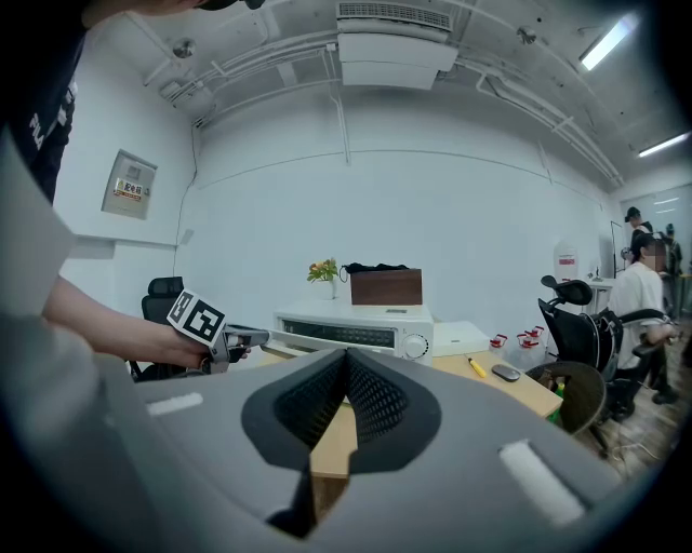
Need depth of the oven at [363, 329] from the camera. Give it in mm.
356mm.
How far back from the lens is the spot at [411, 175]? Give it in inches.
47.6in.
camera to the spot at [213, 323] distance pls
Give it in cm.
21.2cm.
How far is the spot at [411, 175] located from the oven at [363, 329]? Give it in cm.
136.7cm.
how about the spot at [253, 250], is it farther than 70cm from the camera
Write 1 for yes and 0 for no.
1
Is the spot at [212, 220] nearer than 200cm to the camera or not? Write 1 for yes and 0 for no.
1
